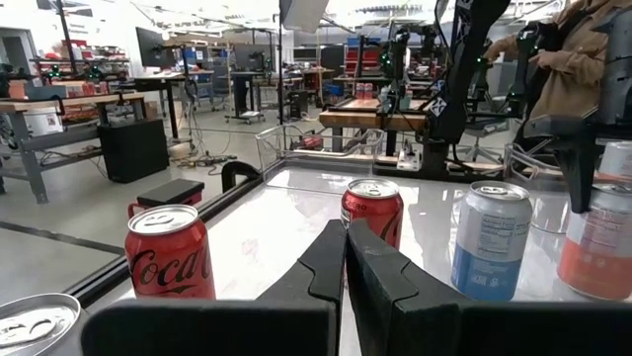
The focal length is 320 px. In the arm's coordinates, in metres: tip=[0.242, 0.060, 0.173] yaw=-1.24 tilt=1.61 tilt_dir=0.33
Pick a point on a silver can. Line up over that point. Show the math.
Silver can: pixel (42, 319)
Going straight down, the gripper lands: below the picture
Error right in the picture ≈ -0.153 m
Error up in the picture ≈ 0.035 m
Picture right, in the arm's axes = (cos(yaw), sin(yaw)) = (cos(-1.24), sin(-1.24)) = (0.325, -0.946)
Picture up, in the arm's axes = (-sin(yaw), cos(yaw)) = (0.946, 0.325)
Move = error right × picture right + error up × picture up = -0.153 × (0.325, -0.946) + 0.035 × (0.946, 0.325) = (-0.017, 0.156) m
Goal = tip + move = (0.242, 0.060) + (-0.017, 0.156) = (0.225, 0.216) m
Length of the move = √((-0.017)² + 0.156²) = 0.157 m
Lined up before moving (within 0.02 m)? 0.157 ≥ 0.02, so no
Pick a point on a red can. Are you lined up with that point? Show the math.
Red can: pixel (168, 253)
Going straight down, the gripper lands: below the picture
Error right in the picture ≈ -0.131 m
Error up in the picture ≈ 0.123 m
Picture right, in the arm's axes = (cos(yaw), sin(yaw)) = (cos(-1.24), sin(-1.24)) = (0.325, -0.946)
Picture up, in the arm's axes = (-sin(yaw), cos(yaw)) = (0.946, 0.325)
Move = error right × picture right + error up × picture up = -0.131 × (0.325, -0.946) + 0.123 × (0.946, 0.325) = (0.074, 0.164) m
Goal = tip + move = (0.242, 0.060) + (0.074, 0.164) = (0.316, 0.224) m
Length of the move = √(0.074² + 0.164²) = 0.180 m
Lined up (within 0.02 m)? 0.180 ≥ 0.02, so no
